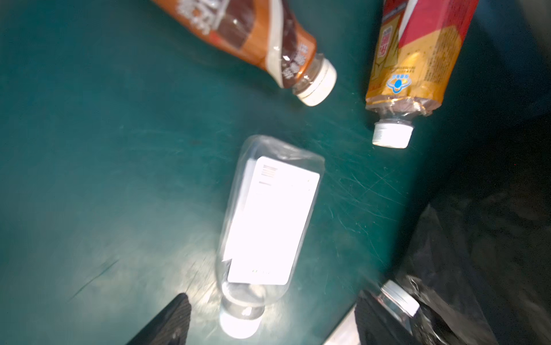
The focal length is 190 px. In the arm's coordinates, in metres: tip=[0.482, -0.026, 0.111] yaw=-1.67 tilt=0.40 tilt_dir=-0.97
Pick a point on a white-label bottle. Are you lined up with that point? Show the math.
White-label bottle: at (268, 221)
Spot straight below the gripper: (246, 241)
Gap right in the picture: about 0.017 m
Gap up in the picture: about 0.013 m
Picture right, in the arm's axes = (cos(yaw), sin(yaw)) = (cos(-1.67), sin(-1.67)) = (-0.099, -0.995)
Picture up, in the arm's axes = (-sin(yaw), cos(yaw)) = (0.995, -0.099)
Move = gap right * picture right + gap up * picture up = 0.017 * (-0.099, -0.995) + 0.013 * (0.995, -0.099) = (0.011, -0.018) m
Target = tip + move = (0.482, -0.026) + (0.011, -0.018) = (0.493, -0.044) m
Distance to move = sqrt(0.011^2 + (-0.018)^2) = 0.021 m
Lined up (within 0.02 m)? 0.021 >= 0.02, so no
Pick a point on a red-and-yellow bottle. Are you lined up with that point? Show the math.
Red-and-yellow bottle: at (417, 54)
Spot straight below the gripper: (246, 241)
Gap right in the picture: about 0.132 m
Gap up in the picture: about 0.131 m
Picture right, in the arm's axes = (cos(yaw), sin(yaw)) = (cos(-1.67), sin(-1.67)) = (-0.099, -0.995)
Picture up, in the arm's axes = (-sin(yaw), cos(yaw)) = (0.995, -0.099)
Move = gap right * picture right + gap up * picture up = 0.132 * (-0.099, -0.995) + 0.131 * (0.995, -0.099) = (0.117, -0.144) m
Target = tip + move = (0.482, -0.026) + (0.117, -0.144) = (0.599, -0.170) m
Distance to move = sqrt(0.117^2 + (-0.144)^2) = 0.186 m
Lined up (within 0.02 m)? 0.186 >= 0.02, so no
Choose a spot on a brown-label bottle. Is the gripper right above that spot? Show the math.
Brown-label bottle: at (253, 38)
Spot straight below the gripper: (246, 241)
Gap right in the picture: about 0.006 m
Gap up in the picture: about 0.125 m
Picture right, in the arm's axes = (cos(yaw), sin(yaw)) = (cos(-1.67), sin(-1.67)) = (-0.099, -0.995)
Picture up, in the arm's axes = (-sin(yaw), cos(yaw)) = (0.995, -0.099)
Move = gap right * picture right + gap up * picture up = 0.006 * (-0.099, -0.995) + 0.125 * (0.995, -0.099) = (0.124, -0.018) m
Target = tip + move = (0.482, -0.026) + (0.124, -0.018) = (0.606, -0.044) m
Distance to move = sqrt(0.124^2 + (-0.018)^2) = 0.125 m
Lined up (within 0.02 m)? 0.125 >= 0.02, so no
